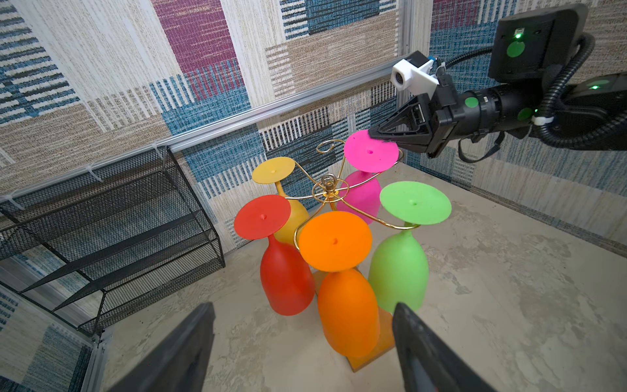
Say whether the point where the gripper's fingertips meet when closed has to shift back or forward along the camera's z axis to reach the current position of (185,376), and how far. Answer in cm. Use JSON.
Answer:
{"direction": "back", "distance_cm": 2.4}

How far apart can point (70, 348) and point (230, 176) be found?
22.79 inches

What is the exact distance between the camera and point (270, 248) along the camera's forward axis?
0.310 m

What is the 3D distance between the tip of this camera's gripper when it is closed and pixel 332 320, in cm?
19.9

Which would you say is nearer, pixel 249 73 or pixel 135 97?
pixel 135 97

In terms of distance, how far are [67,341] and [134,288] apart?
17.8 cm

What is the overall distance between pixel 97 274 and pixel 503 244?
1.046 meters

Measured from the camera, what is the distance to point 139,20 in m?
0.437

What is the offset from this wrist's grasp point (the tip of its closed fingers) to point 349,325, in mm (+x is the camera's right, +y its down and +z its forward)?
(57, 98, 161)

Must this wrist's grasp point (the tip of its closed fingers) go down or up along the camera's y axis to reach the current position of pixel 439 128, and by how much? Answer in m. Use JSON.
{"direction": "up", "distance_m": 0.121}

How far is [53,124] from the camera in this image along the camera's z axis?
442mm

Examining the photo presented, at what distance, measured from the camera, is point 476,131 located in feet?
0.959

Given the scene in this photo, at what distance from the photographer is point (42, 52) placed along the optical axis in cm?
39.7

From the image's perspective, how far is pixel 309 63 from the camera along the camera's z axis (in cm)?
63.8

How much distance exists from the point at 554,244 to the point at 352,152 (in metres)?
0.591

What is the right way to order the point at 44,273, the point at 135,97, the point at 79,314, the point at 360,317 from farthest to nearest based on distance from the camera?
the point at 79,314
the point at 44,273
the point at 135,97
the point at 360,317

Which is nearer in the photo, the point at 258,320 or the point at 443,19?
the point at 258,320

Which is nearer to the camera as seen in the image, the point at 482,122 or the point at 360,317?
the point at 360,317

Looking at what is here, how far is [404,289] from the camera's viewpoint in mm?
295

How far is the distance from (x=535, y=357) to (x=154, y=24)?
3.018 ft

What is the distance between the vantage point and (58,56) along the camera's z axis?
408 millimetres

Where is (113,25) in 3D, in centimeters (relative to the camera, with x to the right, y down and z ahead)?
(-36.2, -29.6, 42.3)

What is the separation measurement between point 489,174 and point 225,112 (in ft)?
2.678

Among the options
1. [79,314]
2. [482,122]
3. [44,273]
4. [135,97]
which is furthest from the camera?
[79,314]

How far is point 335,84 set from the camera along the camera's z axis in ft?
2.023

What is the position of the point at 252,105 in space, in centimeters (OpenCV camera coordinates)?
(-13.6, -21.9, 61.4)

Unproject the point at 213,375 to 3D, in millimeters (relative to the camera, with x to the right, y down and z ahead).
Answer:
(-185, 367, 464)
